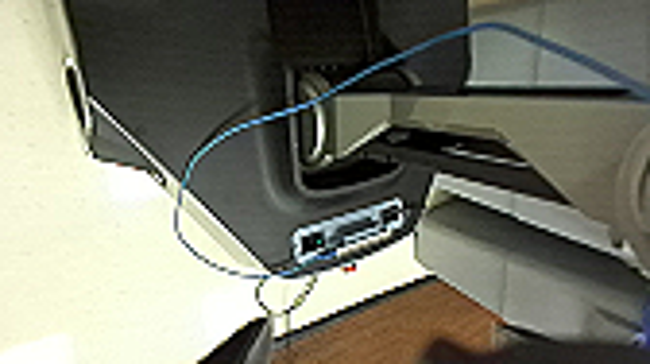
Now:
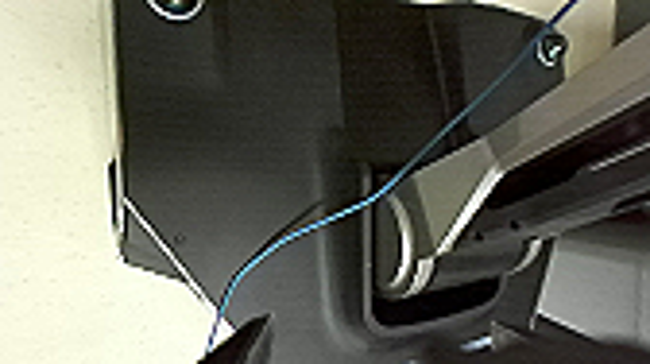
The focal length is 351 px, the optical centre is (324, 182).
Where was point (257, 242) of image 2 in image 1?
[206, 129]
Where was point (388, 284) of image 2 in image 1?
[309, 157]
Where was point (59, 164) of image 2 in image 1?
[5, 80]
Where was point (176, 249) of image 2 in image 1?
[140, 137]
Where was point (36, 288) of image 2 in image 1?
[11, 195]
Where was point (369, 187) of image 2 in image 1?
[292, 83]
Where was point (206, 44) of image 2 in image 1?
out of view
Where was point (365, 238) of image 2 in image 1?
[291, 123]
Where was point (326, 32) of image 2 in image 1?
out of view
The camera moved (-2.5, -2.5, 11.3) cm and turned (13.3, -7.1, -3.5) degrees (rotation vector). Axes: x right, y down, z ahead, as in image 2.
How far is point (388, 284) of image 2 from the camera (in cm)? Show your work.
Same point in image 1: (309, 157)
Lens distortion: small
With the camera's turn undone = (309, 157) rotated by (-13.3, 7.1, 3.5) degrees = (352, 240)
Disparity in y = 240 - 284 = -44 px
Pixels from centre = 240 - 182 = 58 px
Depth = (focal length * move down - pixels from centre * move ahead) / disparity = (351 * (-2.5) - 58 * 11.3) / (-44) = (-877.5 - 655.4) / (-44) = -1532.9 / (-44) = 34.8 cm
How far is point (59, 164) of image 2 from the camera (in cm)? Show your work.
Same point in image 1: (5, 80)
Lens distortion: small
With the camera's turn undone = (5, 80) rotated by (-13.3, 7.1, 3.5) degrees = (91, 154)
Disparity in x = 91 - 59 = 32 px
Pixels from centre = 91 - 324 = -233 px
Depth = (focal length * move right - pixels from centre * move ahead) / disparity = (351 * (-2.5) - (-233) * 11.3) / 32 = (-877.5 - (-2632.9)) / 32 = 1755.4 / 32 = 54.9 cm
